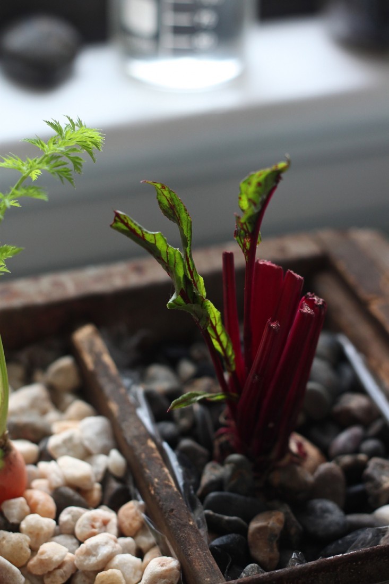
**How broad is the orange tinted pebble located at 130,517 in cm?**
1.1

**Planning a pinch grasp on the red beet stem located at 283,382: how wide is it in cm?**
0.9

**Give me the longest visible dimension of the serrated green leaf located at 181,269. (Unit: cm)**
7.9

